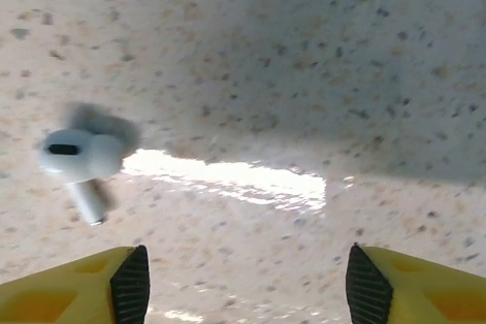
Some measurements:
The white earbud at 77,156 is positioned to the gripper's left.
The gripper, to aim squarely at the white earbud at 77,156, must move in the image up.
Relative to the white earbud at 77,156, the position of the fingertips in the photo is lower.
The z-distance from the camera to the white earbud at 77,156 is 5 inches.
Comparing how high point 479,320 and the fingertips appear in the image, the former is lower.
